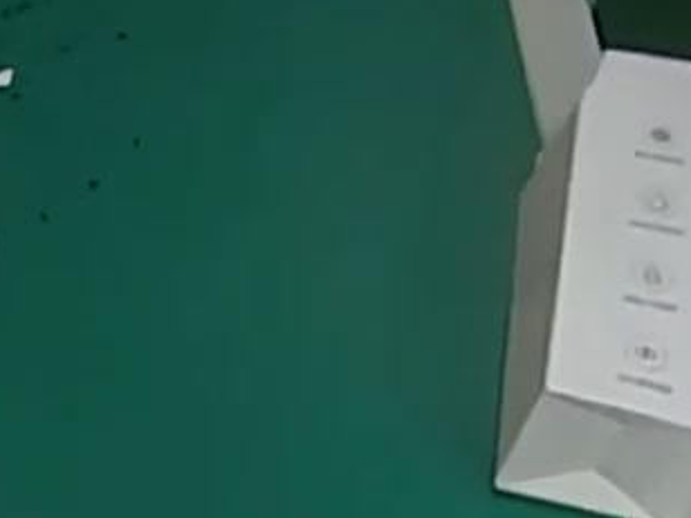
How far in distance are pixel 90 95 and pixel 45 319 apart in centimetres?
13.4

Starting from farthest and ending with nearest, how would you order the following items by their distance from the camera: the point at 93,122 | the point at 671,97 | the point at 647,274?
1. the point at 93,122
2. the point at 671,97
3. the point at 647,274

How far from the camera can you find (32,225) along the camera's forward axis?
0.628 meters

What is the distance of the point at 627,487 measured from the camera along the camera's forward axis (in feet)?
1.826

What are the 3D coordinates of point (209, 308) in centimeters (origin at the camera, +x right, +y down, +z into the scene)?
(-6.0, 2.2, 59.9)

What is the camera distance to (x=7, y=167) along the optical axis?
25.61 inches

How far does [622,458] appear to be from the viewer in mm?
550

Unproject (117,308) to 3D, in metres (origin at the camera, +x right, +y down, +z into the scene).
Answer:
(-0.102, 0.022, 0.605)

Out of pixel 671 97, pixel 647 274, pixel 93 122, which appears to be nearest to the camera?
pixel 647 274

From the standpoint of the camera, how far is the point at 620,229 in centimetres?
57.1

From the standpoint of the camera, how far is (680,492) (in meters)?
0.549

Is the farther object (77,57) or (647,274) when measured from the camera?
(77,57)

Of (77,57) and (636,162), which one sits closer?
(636,162)

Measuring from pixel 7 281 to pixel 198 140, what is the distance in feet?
0.399

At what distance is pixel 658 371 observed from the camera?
0.525m

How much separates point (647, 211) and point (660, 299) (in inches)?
1.87

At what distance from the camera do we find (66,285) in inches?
24.34

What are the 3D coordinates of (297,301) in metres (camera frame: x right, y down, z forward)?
(-0.021, 0.018, 0.592)

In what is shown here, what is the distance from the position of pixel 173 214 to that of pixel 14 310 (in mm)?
86

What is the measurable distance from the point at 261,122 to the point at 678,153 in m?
0.199

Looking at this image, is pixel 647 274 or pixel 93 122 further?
pixel 93 122

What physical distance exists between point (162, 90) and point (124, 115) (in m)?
0.025

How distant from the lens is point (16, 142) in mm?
662
